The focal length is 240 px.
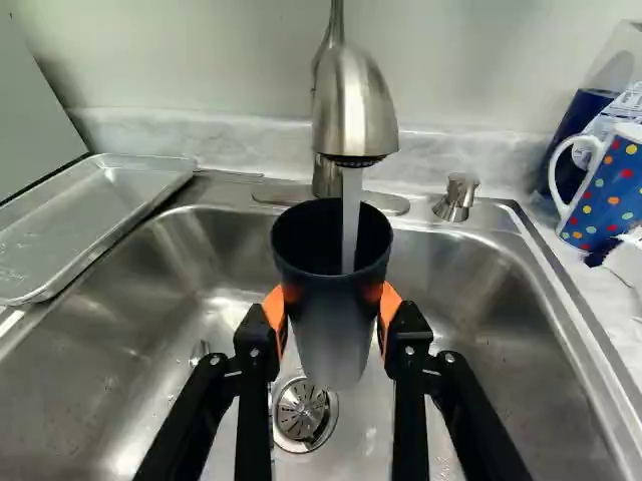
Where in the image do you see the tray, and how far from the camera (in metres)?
[95, 219], 0.367 metres

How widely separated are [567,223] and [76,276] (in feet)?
2.061

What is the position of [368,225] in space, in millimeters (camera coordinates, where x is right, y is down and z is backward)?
(24, -16, -152)

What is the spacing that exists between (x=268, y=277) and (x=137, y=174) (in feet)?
1.069

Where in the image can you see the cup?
(333, 321)

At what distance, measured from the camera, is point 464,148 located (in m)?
0.389

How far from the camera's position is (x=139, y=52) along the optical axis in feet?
1.262

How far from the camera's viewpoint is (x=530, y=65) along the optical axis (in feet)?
1.068

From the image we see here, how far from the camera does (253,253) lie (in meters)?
0.431

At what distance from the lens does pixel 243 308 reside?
1.556 ft

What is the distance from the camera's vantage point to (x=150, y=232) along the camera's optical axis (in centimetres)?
35.9

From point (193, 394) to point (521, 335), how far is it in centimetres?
34.4

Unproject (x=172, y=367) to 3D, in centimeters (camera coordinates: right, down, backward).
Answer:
(-25.9, 19.1, -39.2)

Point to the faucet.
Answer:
(353, 111)

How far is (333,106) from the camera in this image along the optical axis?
0.428 ft

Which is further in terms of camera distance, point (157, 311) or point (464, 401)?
point (157, 311)

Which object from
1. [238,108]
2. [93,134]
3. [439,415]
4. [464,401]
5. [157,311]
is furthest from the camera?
[93,134]

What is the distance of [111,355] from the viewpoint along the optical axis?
0.319m

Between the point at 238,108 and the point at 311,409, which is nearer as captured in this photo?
the point at 311,409

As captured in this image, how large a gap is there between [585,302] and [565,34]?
345 mm
